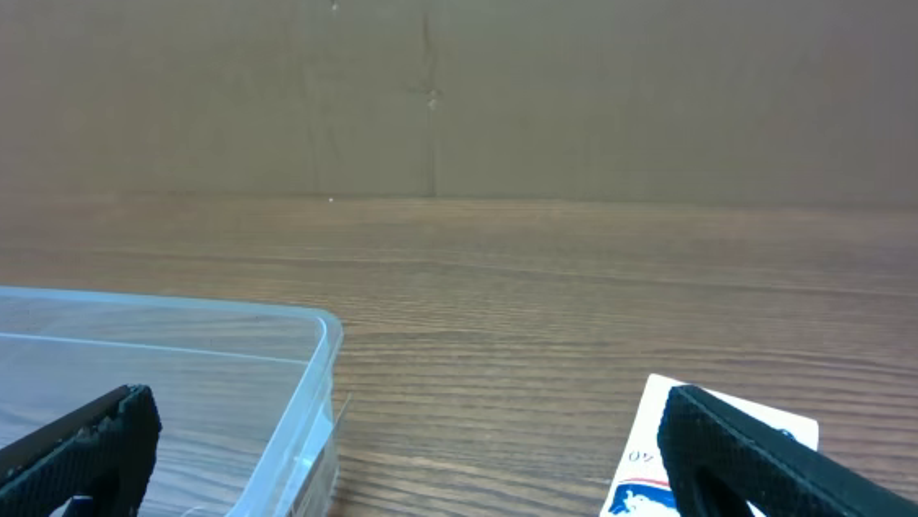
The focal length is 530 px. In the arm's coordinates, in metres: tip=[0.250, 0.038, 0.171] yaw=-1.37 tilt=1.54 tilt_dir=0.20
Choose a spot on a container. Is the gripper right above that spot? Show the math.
Container: at (2, 354)
Going straight down, the gripper lands: below the picture
Offset right in the picture ≈ -0.267 m
Offset up in the picture ≈ 0.192 m
Picture right, in the arm's axes = (cos(yaw), sin(yaw)) = (cos(-1.37), sin(-1.37)) = (0.199, -0.980)
Picture up, in the arm's axes = (-sin(yaw), cos(yaw)) = (0.980, 0.199)
Move = offset right * picture right + offset up * picture up = -0.267 * (0.199, -0.980) + 0.192 * (0.980, 0.199) = (0.135, 0.300) m
Target = tip + move = (0.250, 0.038) + (0.135, 0.300) = (0.385, 0.338) m
Distance to move = sqrt(0.135^2 + 0.300^2) = 0.329 m
Lined up (within 0.02 m)? 0.329 >= 0.02, so no
